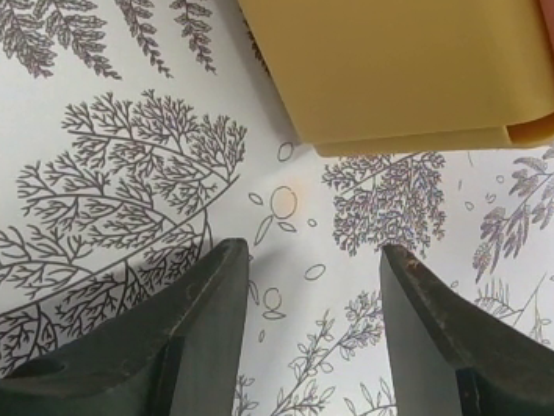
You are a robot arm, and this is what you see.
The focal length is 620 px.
[request] How far back from the lens is pixel (299, 312)? No need to be exact.
[reply] Somewhere near 17 cm.
[request] Farther one, pixel (478, 349) or pixel (446, 157)?
[reply] Pixel (446, 157), it's more distant.
[request] Between pixel (329, 277) and pixel (489, 268), what's closest to the camera?
[reply] Pixel (329, 277), it seems.
[request] depth check: pixel (135, 391) vs pixel (345, 399), which is farther
[reply] Pixel (345, 399) lies farther out.
